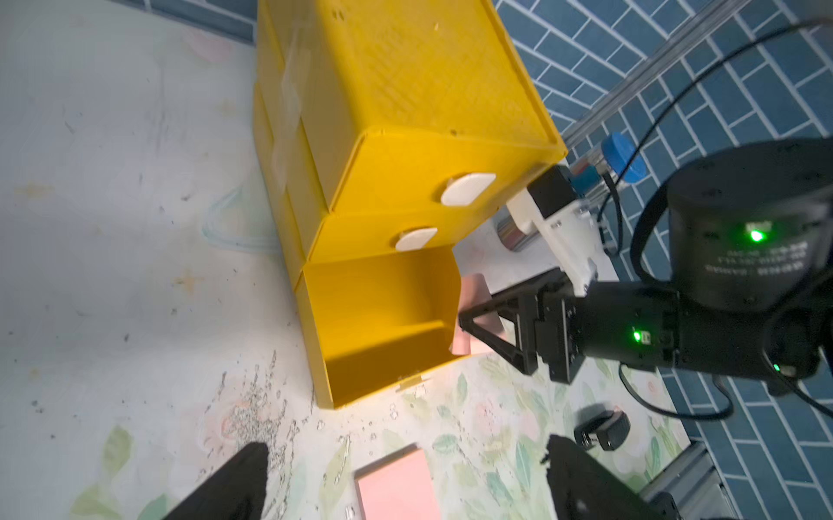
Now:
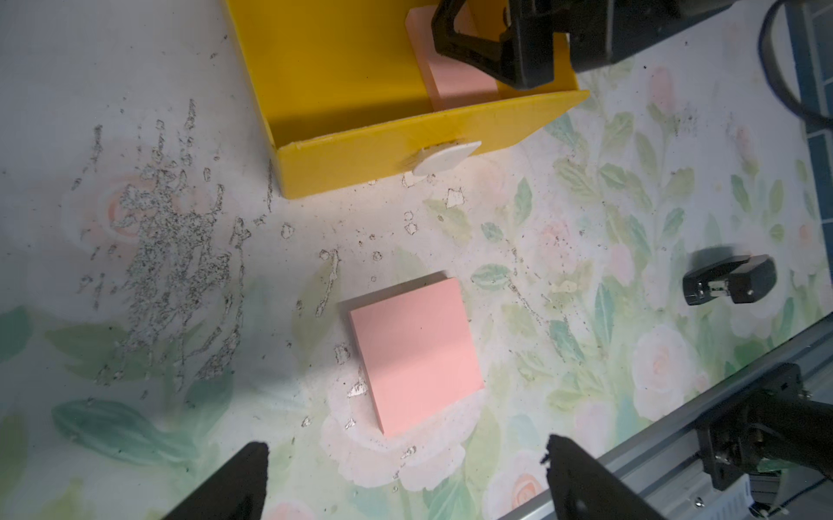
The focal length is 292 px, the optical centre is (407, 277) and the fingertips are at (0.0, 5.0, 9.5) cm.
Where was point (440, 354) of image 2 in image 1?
[414, 507]
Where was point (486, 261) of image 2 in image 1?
[441, 432]
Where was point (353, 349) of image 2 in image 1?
[357, 509]
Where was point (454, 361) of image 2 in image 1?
[423, 512]
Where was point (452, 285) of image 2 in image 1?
[420, 454]
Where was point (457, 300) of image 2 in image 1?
[424, 464]
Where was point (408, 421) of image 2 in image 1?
out of view
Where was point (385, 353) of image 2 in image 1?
[378, 510]
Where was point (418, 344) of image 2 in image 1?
[400, 501]
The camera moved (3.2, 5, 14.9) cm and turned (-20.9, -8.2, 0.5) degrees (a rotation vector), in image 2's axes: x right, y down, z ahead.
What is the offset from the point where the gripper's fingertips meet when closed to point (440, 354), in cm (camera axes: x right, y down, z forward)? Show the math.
In image 1: (414, 507)
Lens distortion: small, but non-square pixels can throw off triangulation
Depth ~ 19.8 cm
Right of the camera ~ 2.3 cm
Down from the camera ~ 4.8 cm
Offset = (right, down, depth) - fingertips = (2.3, 4.8, 19.8) - (0.0, 5.0, 9.5) = (2.3, -0.2, 10.3) cm
Between the fingers? no
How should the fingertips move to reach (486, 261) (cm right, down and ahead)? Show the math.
In image 1: (441, 432)
Lens distortion: small, but non-square pixels can throw off triangulation
Depth ~ 22.5 cm
Right of the camera = (x - centre x) * depth / focal length = (486 - 407) * 22.5 / 292 = 6.1 cm
Down from the camera = (y - centre y) * depth / focal length = (261 - 277) * 22.5 / 292 = -1.2 cm
Offset = (right, down, depth) - fingertips = (6.1, -1.2, 22.5) - (0.0, 5.0, 9.5) = (6.1, -6.2, 13.0) cm
Between the fingers? no
